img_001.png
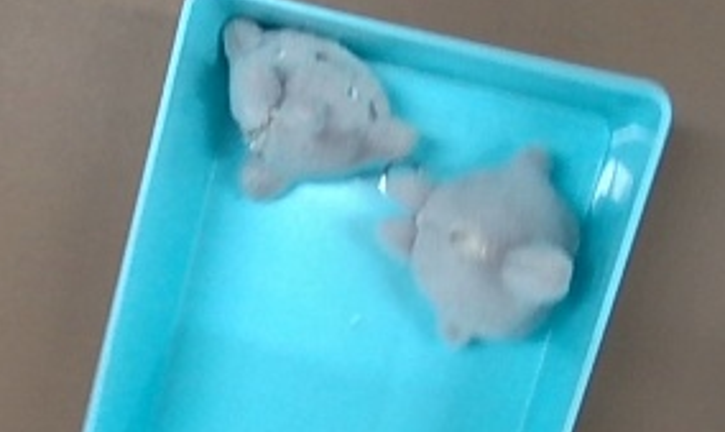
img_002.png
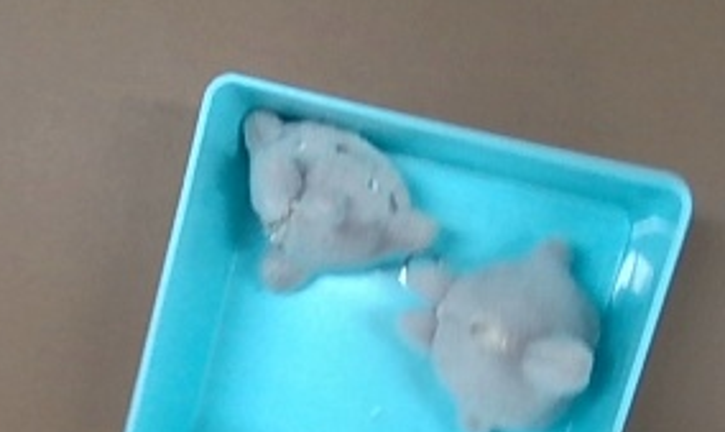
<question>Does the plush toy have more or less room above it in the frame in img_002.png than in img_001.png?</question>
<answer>more</answer>
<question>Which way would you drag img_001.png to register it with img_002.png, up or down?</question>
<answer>down</answer>
